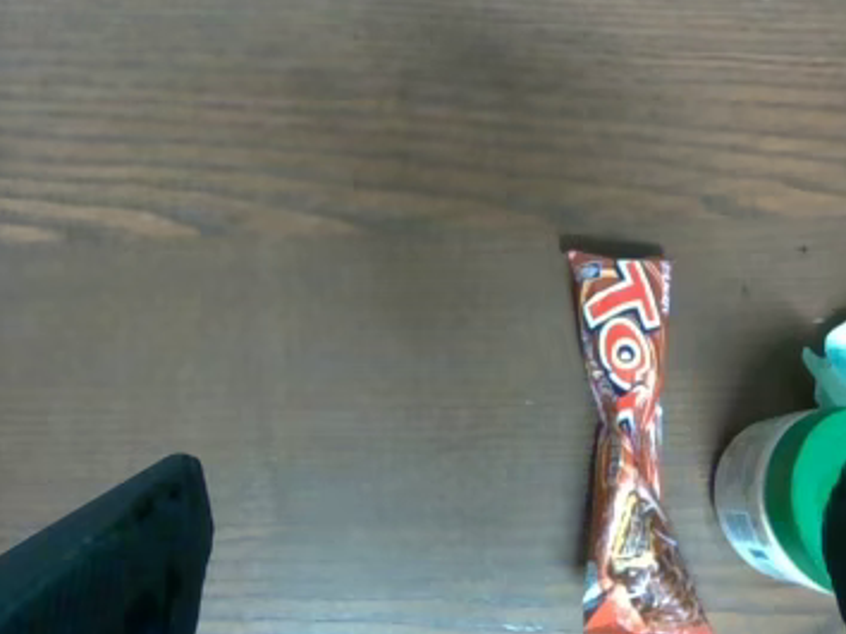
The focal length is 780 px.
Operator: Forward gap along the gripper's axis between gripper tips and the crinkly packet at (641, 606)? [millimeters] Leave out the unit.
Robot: 130
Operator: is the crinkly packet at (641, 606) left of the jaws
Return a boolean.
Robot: false
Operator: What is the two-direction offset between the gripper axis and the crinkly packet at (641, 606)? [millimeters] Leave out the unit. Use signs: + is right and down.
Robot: 50, 187
